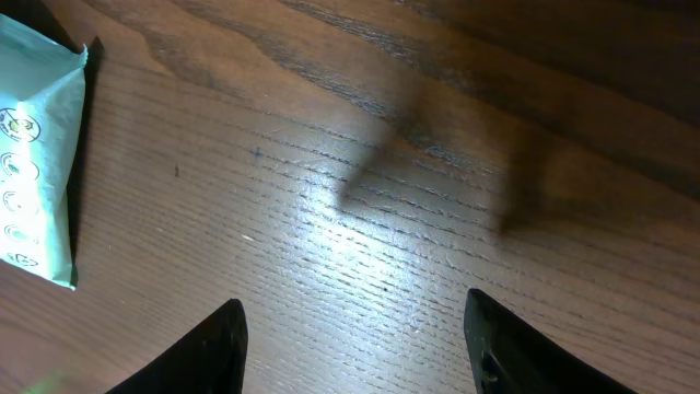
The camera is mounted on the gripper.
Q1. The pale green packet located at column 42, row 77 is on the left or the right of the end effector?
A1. Left for the pale green packet.

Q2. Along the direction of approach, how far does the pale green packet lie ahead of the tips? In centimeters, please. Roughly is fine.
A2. 6 cm more.

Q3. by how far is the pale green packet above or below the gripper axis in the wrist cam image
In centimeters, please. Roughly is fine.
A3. 6 cm up in the wrist view.

